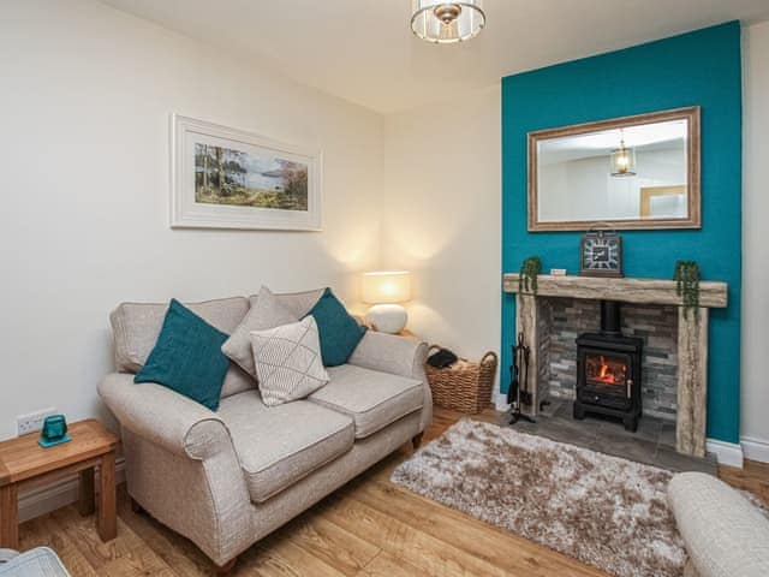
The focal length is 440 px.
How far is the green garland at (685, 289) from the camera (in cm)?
262.9
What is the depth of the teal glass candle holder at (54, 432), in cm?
191.9
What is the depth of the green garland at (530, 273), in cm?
321.5
